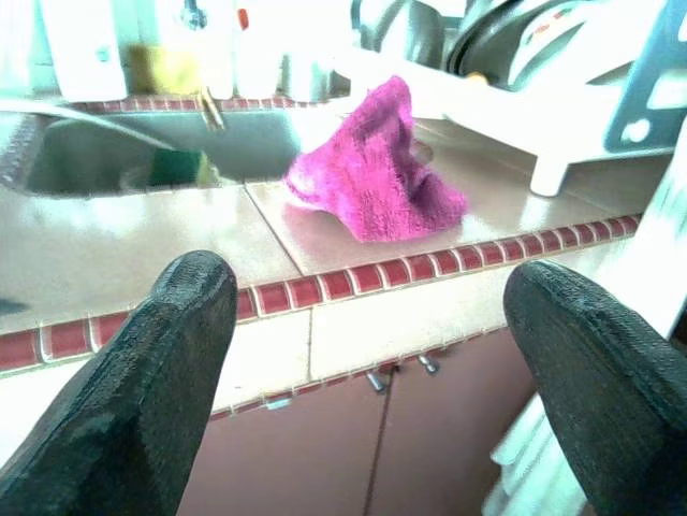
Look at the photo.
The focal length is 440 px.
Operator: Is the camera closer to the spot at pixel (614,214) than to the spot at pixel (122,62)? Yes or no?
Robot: yes
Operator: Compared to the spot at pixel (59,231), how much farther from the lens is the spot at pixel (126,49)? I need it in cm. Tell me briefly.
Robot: By about 30.7 cm.
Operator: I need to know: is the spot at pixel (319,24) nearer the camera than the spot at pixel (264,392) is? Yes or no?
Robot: no
